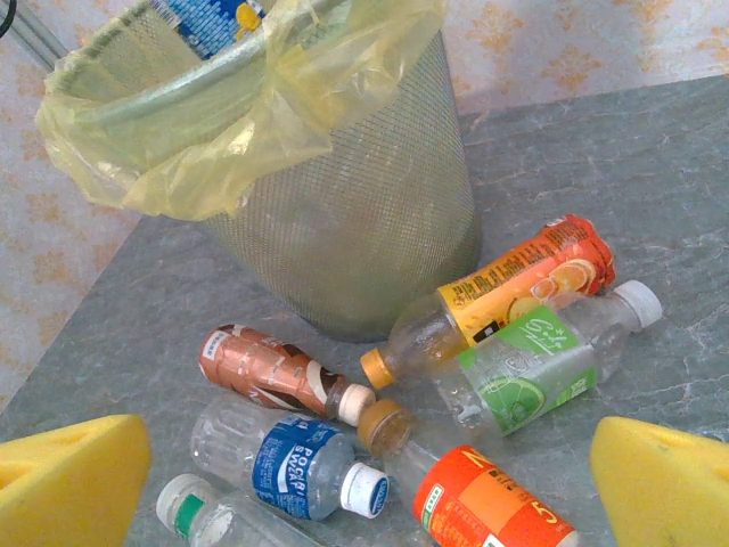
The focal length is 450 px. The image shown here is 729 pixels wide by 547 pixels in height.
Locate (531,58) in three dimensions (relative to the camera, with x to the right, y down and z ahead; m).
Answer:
(0.180, -0.234, 0.489)

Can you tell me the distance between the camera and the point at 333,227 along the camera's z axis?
11.90 inches

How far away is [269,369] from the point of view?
37.3 centimetres

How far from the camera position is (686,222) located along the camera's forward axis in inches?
14.36

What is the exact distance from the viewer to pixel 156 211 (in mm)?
240

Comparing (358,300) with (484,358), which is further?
(358,300)

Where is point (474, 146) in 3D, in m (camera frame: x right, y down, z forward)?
(0.124, -0.145, 0.523)

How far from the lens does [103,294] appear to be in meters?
0.647

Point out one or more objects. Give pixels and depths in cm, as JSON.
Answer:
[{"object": "bin", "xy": [342, 217], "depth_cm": 29.8}, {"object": "orange juice bottle", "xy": [524, 283], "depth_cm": 32.6}]

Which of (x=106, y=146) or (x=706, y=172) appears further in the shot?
(x=706, y=172)

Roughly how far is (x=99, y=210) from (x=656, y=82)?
0.828m

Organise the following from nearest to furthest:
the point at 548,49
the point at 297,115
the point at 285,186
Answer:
the point at 297,115
the point at 285,186
the point at 548,49

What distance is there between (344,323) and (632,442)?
31.2cm

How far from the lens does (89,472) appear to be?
0.075 metres

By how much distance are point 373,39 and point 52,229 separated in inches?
27.39

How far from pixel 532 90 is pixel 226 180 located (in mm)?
419

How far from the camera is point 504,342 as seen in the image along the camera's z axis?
0.304m

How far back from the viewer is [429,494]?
0.867 ft
